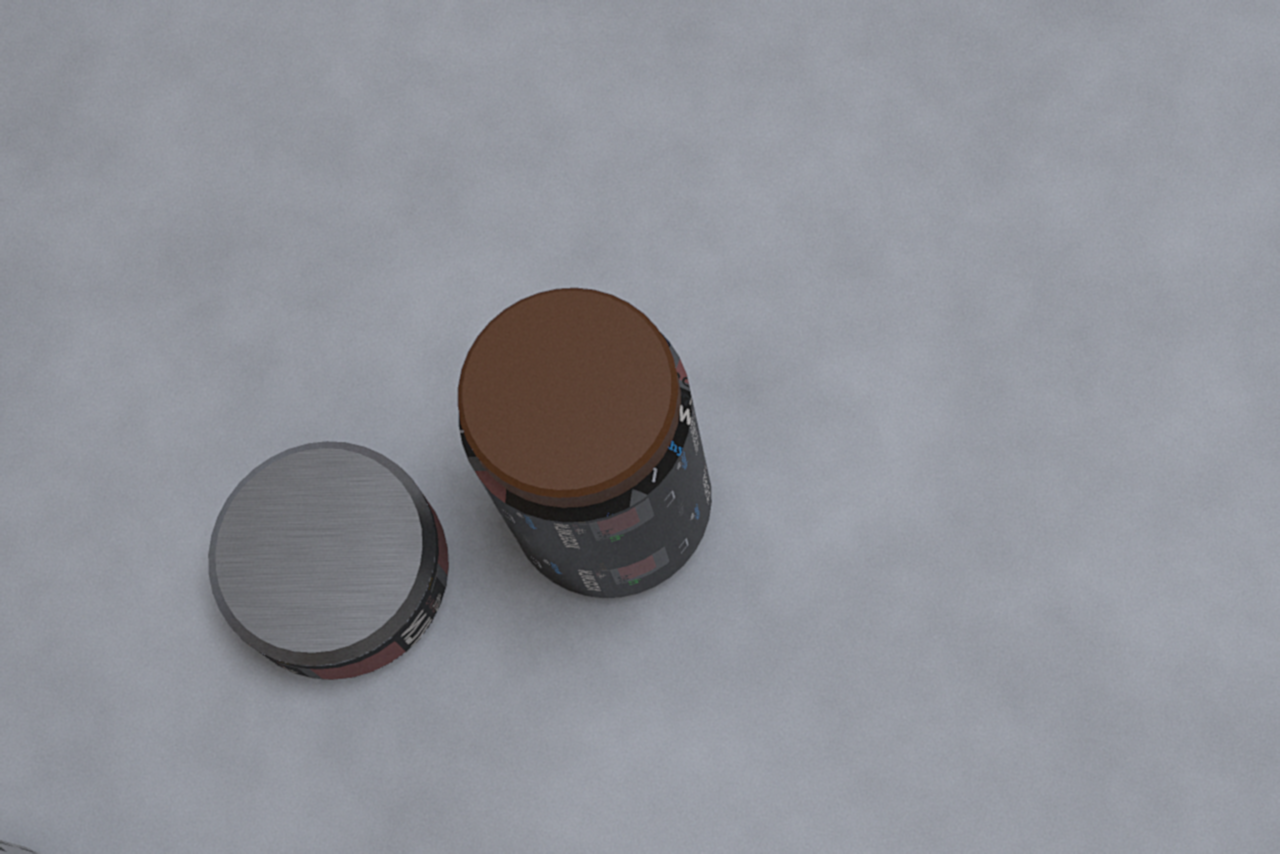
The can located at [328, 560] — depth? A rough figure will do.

71 cm

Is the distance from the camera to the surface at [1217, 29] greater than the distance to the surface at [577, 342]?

yes

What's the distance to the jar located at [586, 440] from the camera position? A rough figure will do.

62 cm

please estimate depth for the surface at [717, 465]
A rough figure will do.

75 cm

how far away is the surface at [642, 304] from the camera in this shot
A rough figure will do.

77 cm

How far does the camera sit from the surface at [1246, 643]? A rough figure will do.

71 cm

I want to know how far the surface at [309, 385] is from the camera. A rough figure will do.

77 cm

